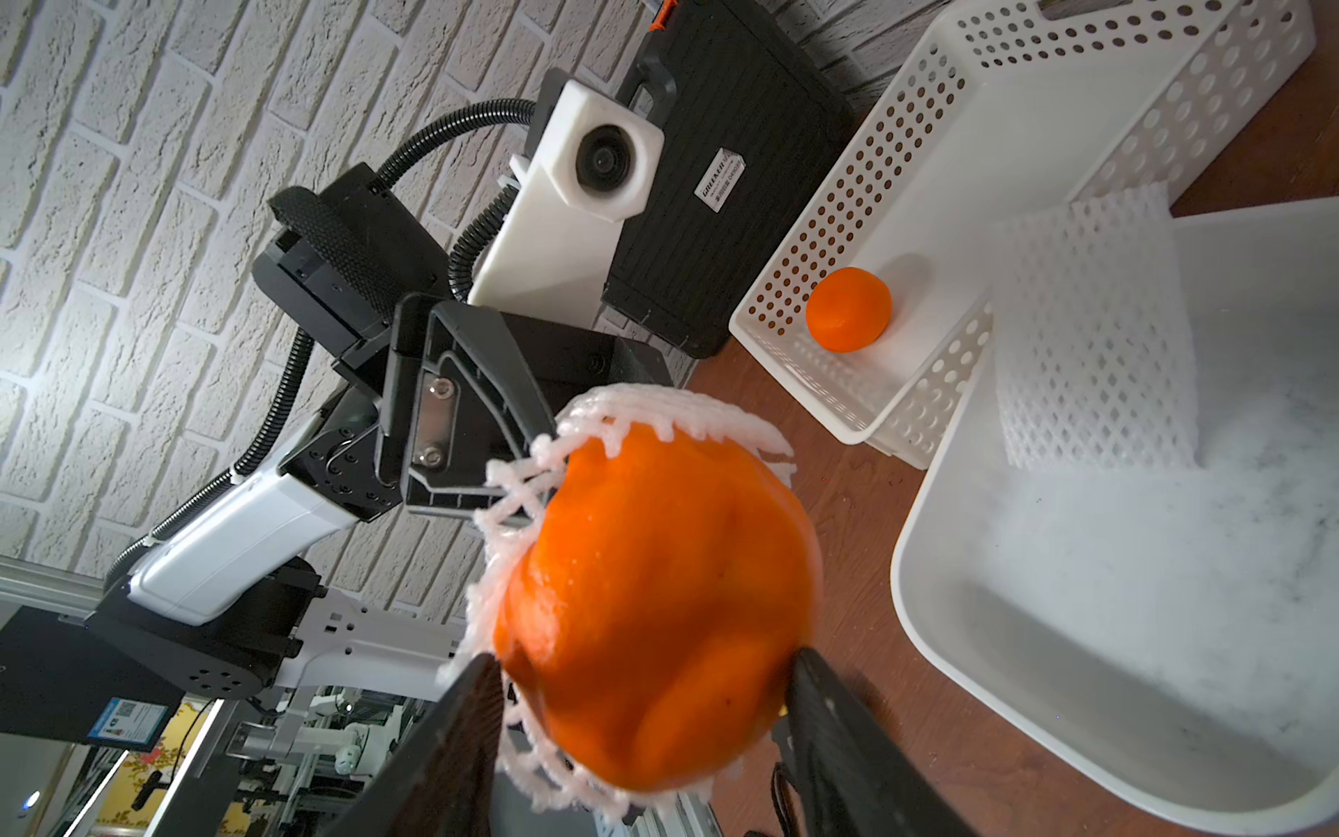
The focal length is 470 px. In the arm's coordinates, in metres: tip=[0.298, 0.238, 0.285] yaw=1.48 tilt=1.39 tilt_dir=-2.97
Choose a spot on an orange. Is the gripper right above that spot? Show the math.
Orange: pixel (657, 612)
Where the gripper would land: (1097, 797)
Offset right in the image ≈ 0.018 m (measured parallel to the ground, though from here the point appears left of the landing spot)
Offset up in the image ≈ 0.004 m
Image right, in the arm's axes = (cos(yaw), sin(yaw)) = (cos(1.48), sin(1.48)) = (0.091, 0.996)
Image up, in the arm's axes = (-sin(yaw), cos(yaw)) = (-0.996, 0.091)
Move = offset right * image right + offset up * image up = 0.018 * (0.091, 0.996) + 0.004 * (-0.996, 0.091) = (-0.002, 0.018) m
New position = tip + move = (0.298, 0.238) + (-0.002, 0.018) = (0.296, 0.256) m
Length of the move = sqrt((-0.002)^2 + 0.018^2) = 0.018 m
Lined up (within 0.02 m)? 0.018 < 0.02, so yes
